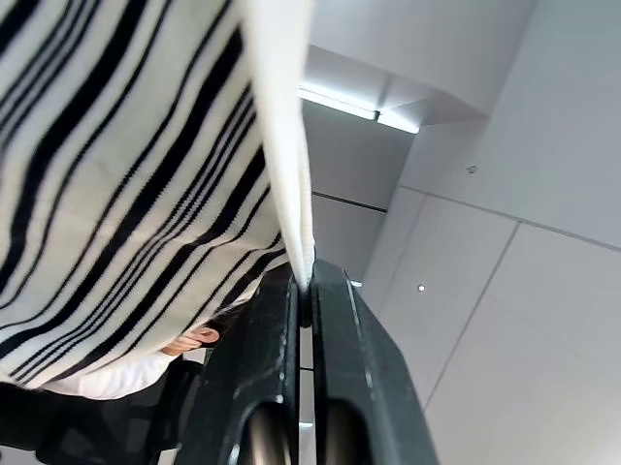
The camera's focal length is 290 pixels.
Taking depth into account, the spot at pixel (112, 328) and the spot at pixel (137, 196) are 59 mm apart.
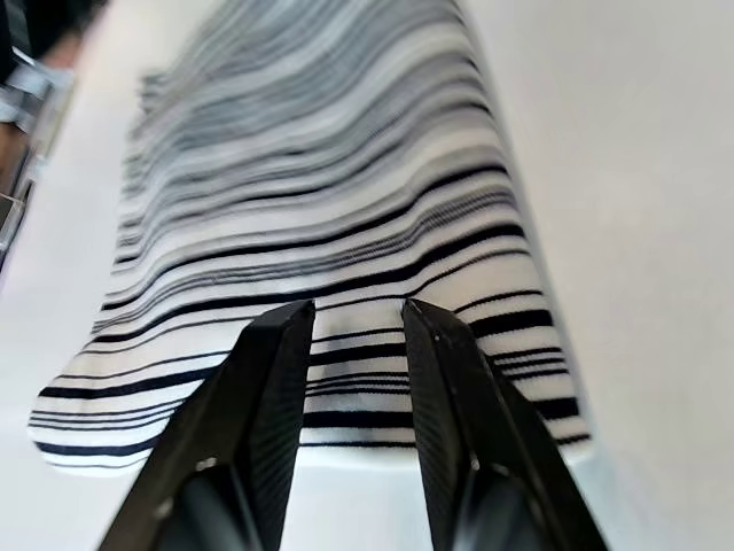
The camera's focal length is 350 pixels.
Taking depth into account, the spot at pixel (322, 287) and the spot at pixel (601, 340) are 83 mm apart.
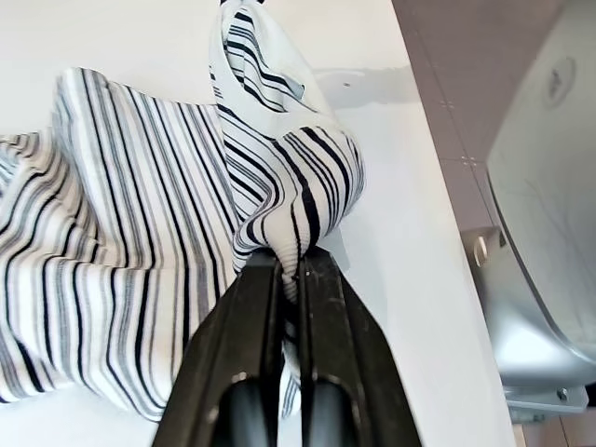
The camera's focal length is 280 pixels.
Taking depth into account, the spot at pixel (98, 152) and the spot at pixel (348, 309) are 220 mm apart.
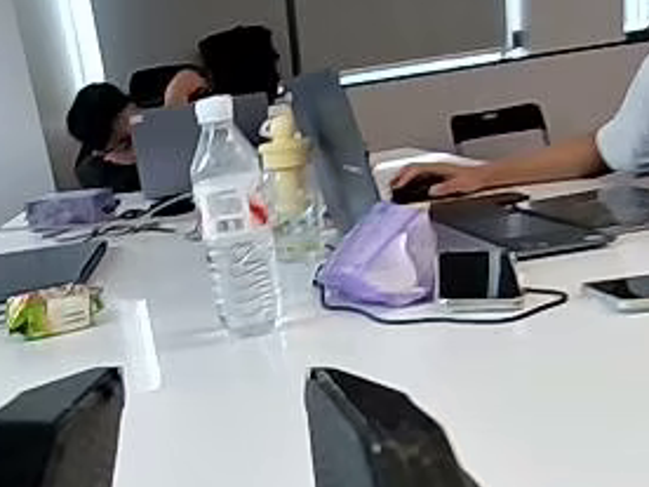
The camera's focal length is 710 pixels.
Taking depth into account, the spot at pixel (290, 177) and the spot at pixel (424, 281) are 307 mm apart.
